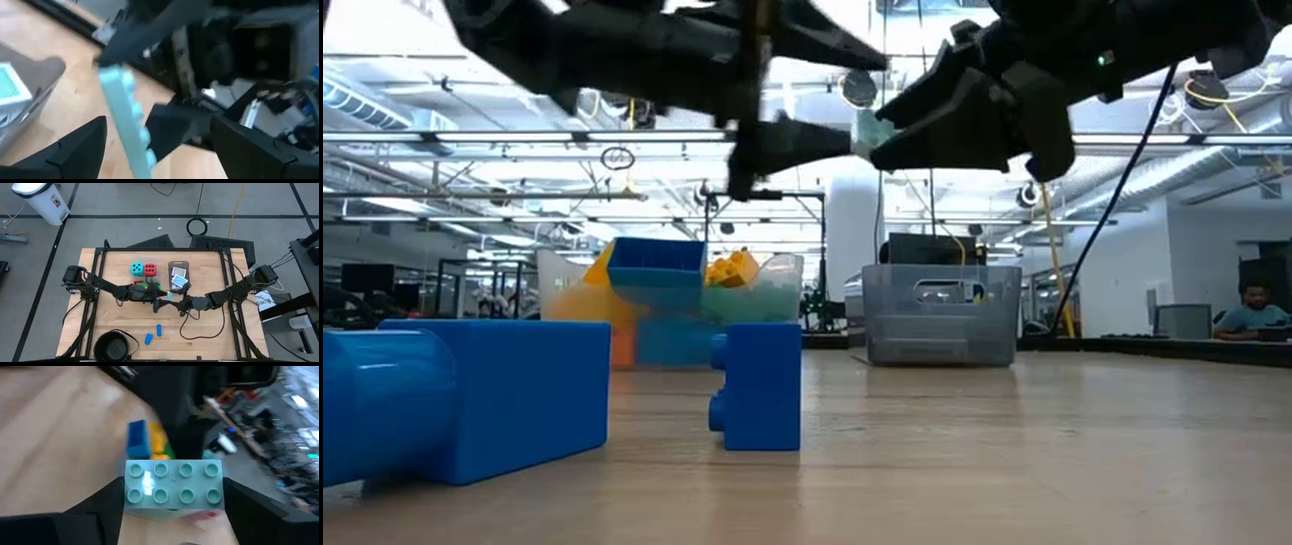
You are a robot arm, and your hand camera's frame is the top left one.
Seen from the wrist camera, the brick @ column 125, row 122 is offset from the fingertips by 17 mm to the left.
